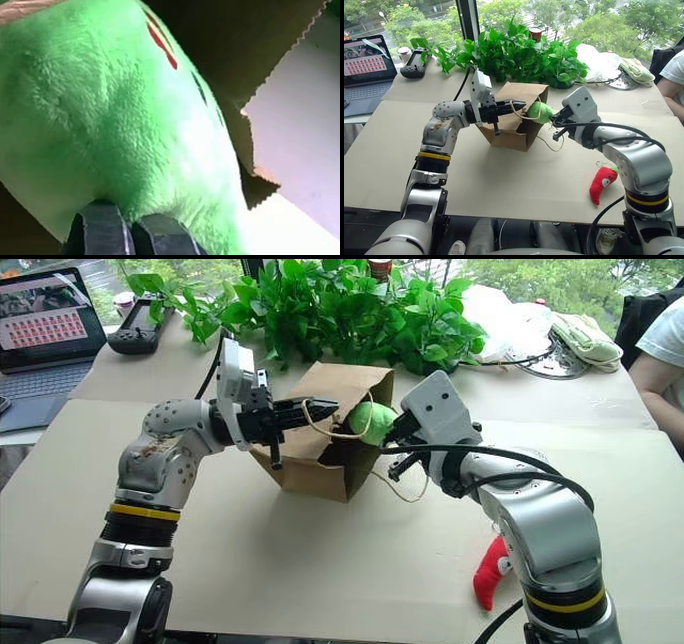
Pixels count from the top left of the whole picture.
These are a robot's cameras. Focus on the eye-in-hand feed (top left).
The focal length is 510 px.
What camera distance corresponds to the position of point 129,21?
0.116 metres

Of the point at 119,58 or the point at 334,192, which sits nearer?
the point at 119,58

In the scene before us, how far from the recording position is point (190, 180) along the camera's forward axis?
0.110m

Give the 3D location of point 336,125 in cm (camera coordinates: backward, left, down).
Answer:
(-33.2, -10.0, 0.0)

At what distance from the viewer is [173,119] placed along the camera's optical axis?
0.111 meters

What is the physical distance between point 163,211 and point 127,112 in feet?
0.071

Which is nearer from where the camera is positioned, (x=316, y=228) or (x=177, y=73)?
(x=177, y=73)

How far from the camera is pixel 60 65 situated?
104 millimetres

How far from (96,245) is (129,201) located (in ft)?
0.088

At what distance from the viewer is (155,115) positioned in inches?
4.26

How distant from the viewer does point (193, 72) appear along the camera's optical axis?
0.432 feet

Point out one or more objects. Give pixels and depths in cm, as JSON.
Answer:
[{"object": "round light-green plush toy", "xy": [89, 110], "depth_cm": 10.3}]

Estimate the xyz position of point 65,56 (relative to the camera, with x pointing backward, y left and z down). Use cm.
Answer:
(-10.5, 2.2, -1.5)

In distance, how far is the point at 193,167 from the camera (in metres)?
0.111

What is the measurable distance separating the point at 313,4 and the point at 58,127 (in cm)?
11.2

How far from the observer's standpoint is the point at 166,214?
0.342 feet
